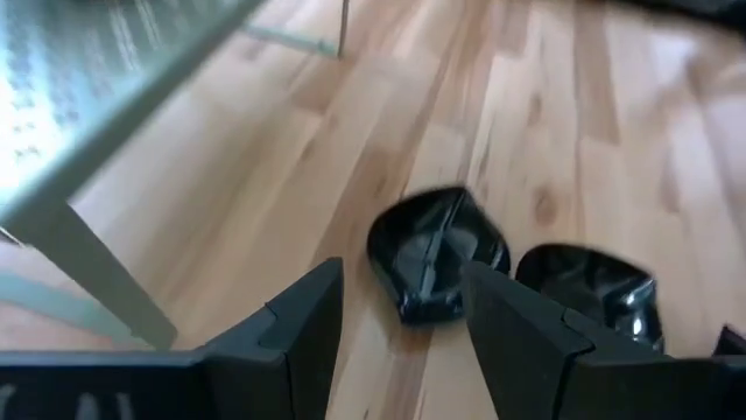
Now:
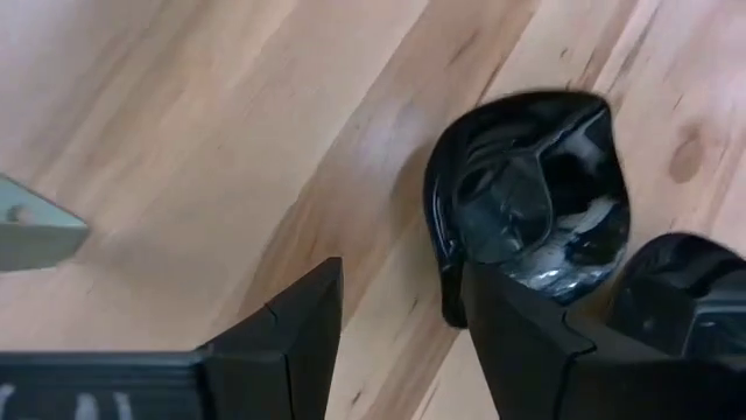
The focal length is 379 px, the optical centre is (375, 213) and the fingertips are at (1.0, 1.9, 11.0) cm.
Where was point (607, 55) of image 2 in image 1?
[468, 165]
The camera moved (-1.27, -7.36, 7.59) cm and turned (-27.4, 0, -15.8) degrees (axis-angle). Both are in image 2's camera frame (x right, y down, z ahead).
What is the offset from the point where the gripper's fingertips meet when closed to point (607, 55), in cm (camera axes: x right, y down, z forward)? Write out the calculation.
Same point in image 1: (468, 165)
Lens distortion: small
Without the rotation = (468, 165) rotated by (27.4, 0, 15.8) degrees = (524, -10)
Parallax in x = 524 - 607 = -83 px
Pixels from centre = 524 - 375 = 149 px
Depth = (focal length * move right - pixels from centre * move ahead) / parallax = (379 * (-1.27) - 149 * 7.59) / (-83) = (-481.33 - 1130.91) / (-83) = -1612.24 / (-83) = 19.4 cm
Right of the camera ~ 12.1 cm
Down from the camera ~ -8.2 cm
Offset = (right, down, depth) - fingertips = (12.1, -8.2, 19.4) - (1.0, 1.9, 11.0) = (11.1, -10.1, 8.4) cm
Between the fingers? no
